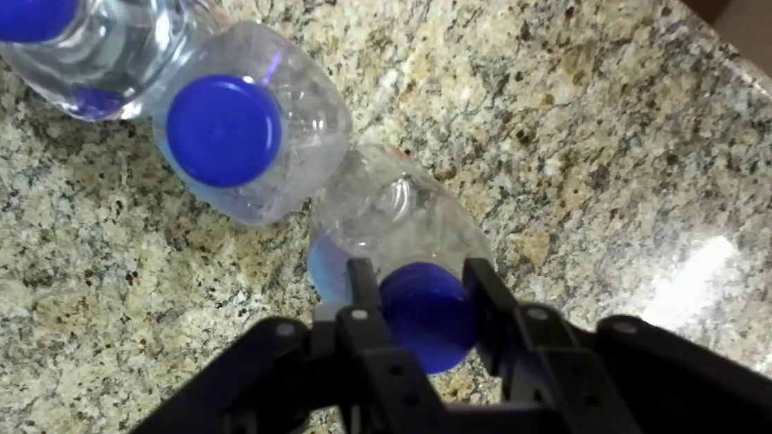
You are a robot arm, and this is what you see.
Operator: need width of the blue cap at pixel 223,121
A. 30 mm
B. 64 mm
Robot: A. 30 mm
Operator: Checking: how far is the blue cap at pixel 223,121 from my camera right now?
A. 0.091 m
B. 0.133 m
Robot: B. 0.133 m
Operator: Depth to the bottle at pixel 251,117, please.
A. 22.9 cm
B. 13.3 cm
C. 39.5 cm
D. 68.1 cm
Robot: B. 13.3 cm
